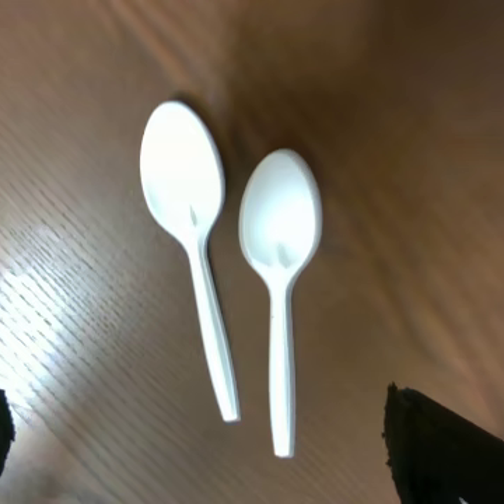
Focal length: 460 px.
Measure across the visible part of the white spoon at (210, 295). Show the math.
Physical size ≈ 15.7 cm
Edges: (163, 104), (237, 400)
Size in pixels = √((237 - 163)² + (400 - 104)²) = 305 px
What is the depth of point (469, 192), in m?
0.224
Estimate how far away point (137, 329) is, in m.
0.236
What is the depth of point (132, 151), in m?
0.216
